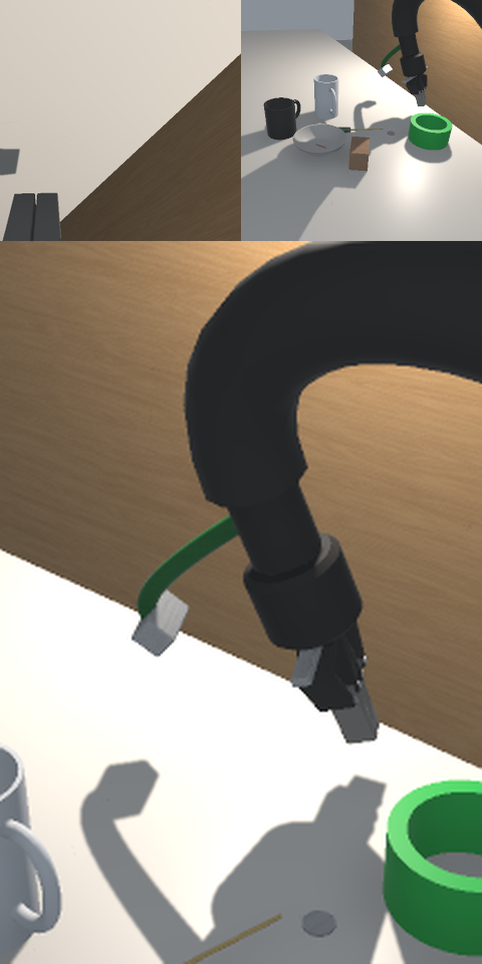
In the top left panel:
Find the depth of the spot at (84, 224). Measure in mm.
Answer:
646 mm
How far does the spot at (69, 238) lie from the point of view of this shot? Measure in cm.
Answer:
68.5 cm
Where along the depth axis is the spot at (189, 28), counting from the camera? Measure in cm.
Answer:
11.6 cm
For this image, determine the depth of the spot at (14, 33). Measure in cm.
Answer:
9.7 cm
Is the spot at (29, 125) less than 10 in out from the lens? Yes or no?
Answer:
yes
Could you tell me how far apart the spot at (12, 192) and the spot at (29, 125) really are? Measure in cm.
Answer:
6.3 cm
